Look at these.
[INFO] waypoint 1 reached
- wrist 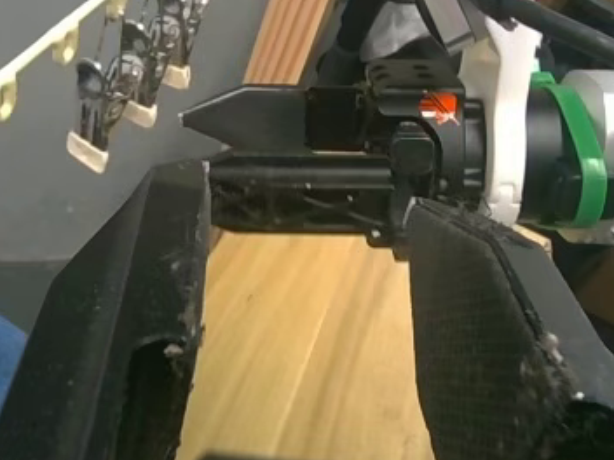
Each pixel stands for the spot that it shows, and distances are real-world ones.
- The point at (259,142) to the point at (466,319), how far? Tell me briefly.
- Around 18.3 centimetres, point to point.
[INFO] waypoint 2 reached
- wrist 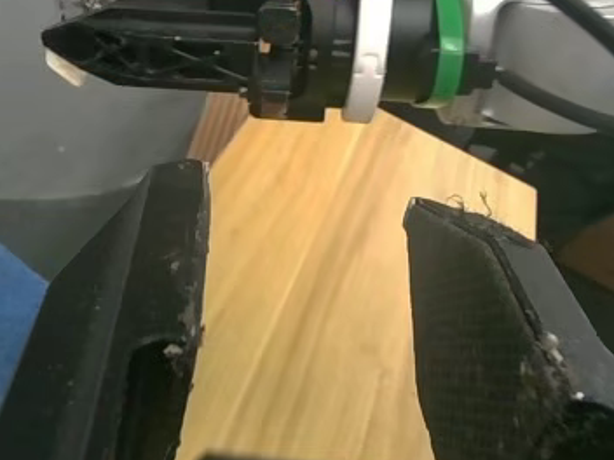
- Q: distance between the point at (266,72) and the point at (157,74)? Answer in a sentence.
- It comes to 3.6 centimetres.
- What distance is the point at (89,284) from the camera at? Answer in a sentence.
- The point at (89,284) sits about 6.9 centimetres away.
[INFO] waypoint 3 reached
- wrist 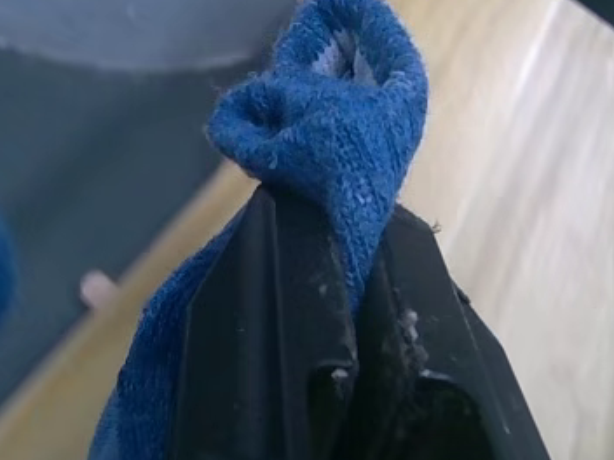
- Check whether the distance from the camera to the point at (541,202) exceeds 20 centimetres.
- Yes
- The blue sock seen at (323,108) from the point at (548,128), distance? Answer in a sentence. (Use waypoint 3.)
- It comes to 30.0 centimetres.
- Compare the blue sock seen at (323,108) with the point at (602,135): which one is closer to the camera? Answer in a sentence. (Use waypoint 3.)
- The blue sock seen at (323,108) is in front.
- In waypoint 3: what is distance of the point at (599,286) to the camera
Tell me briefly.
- Somewhere near 30.1 centimetres.
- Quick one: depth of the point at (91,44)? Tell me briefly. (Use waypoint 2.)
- Roughly 21.1 centimetres.
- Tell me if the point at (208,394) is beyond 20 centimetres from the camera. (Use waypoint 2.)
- Yes
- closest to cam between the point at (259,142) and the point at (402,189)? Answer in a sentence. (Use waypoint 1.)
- The point at (402,189) is nearer.
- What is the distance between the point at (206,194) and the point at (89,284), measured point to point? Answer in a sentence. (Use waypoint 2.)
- I'd say 2.2 centimetres.
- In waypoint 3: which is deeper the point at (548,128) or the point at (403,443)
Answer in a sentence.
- The point at (548,128) is more distant.
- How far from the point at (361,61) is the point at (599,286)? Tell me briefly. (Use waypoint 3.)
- About 23.5 centimetres, straight-line.
